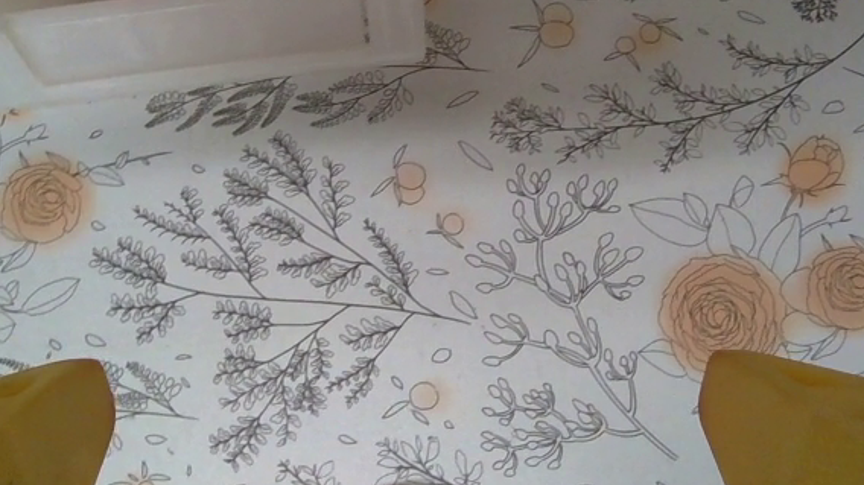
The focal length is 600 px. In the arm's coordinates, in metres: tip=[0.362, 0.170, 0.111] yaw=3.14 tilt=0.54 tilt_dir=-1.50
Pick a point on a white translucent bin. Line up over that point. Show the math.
White translucent bin: pixel (19, 25)
Where the gripper would land: (417, 303)
Offset right in the image ~ -0.097 m
Offset up in the image ~ 0.077 m
Image right, in the arm's axes = (cos(yaw), sin(yaw)) = (cos(3.14), sin(3.14)) = (-1.000, 0.002)
Image up, in the arm's axes = (-sin(yaw), cos(yaw)) = (-0.002, -1.000)
Move = offset right * image right + offset up * image up = -0.097 * (-1.000, 0.002) + 0.077 * (-0.002, -1.000) = (0.097, -0.077) m
New position = tip + move = (0.362, 0.170) + (0.097, -0.077) = (0.459, 0.093) m
Distance to move = sqrt(0.097**2 + (-0.077)**2) = 0.124 m
Lined up before moving (within 0.02 m)? 0.124 >= 0.02, so no
